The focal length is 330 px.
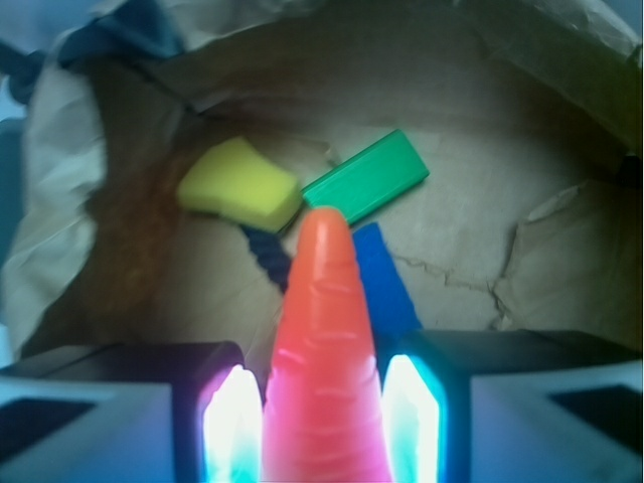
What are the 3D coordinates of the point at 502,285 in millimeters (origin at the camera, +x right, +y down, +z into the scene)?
(100, 20, 165)

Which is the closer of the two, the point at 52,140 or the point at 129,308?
the point at 52,140

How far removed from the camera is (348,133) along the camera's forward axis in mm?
185

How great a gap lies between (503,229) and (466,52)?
0.088 meters

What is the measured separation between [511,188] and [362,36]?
107 millimetres

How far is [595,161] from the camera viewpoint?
0.157m

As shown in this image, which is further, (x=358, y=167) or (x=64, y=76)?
(x=358, y=167)

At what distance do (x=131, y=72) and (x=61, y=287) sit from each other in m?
0.094

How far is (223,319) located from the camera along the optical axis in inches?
7.63

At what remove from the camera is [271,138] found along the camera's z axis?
0.192 meters

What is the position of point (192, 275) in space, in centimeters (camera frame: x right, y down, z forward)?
(-6.8, 1.7, 19.9)

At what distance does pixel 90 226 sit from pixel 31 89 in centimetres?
20.5

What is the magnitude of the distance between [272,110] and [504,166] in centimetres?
13.1

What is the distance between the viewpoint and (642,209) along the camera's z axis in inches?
5.82

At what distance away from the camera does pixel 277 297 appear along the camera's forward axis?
0.618ft

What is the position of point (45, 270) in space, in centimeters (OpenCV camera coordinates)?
(-8.0, 0.7, 9.7)

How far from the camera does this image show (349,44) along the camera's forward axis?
0.149 m

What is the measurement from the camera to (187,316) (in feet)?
0.650

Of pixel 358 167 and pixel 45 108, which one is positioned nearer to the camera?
pixel 45 108

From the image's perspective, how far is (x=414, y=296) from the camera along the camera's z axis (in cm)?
17.6

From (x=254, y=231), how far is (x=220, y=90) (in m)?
0.078
